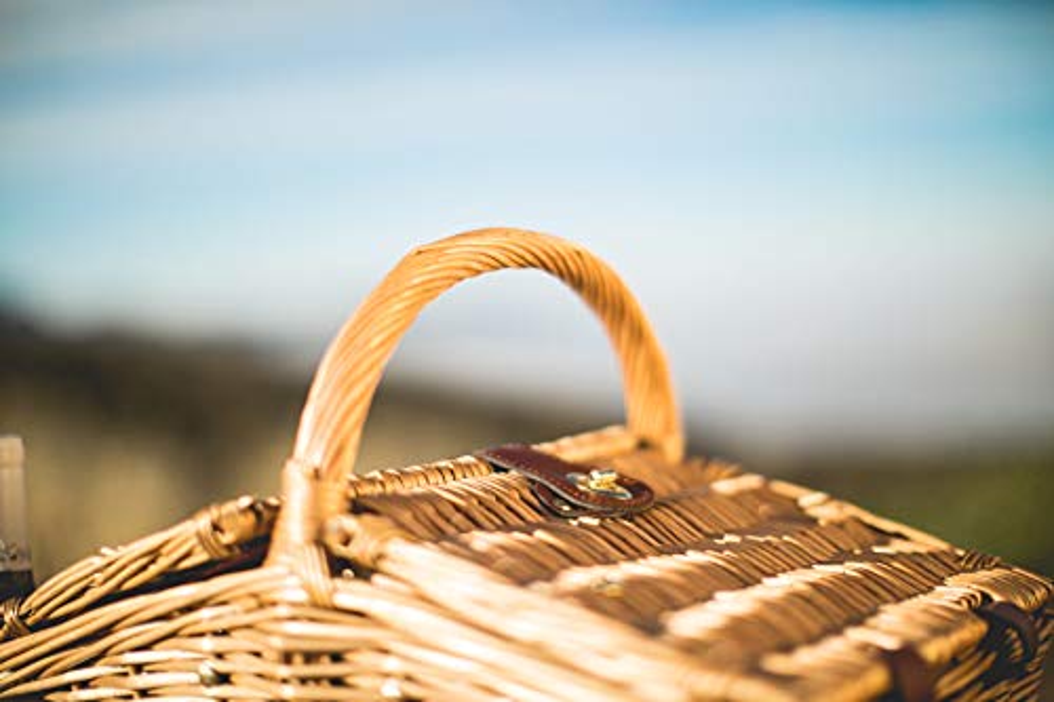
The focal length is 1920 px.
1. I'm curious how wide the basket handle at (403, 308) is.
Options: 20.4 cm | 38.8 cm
20.4 cm
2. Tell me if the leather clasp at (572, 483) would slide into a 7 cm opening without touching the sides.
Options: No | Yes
Yes
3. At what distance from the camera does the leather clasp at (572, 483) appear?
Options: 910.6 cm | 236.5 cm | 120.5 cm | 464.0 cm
120.5 cm
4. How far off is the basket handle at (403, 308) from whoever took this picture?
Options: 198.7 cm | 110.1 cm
110.1 cm
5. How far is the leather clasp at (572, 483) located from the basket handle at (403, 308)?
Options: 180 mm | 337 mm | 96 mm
180 mm
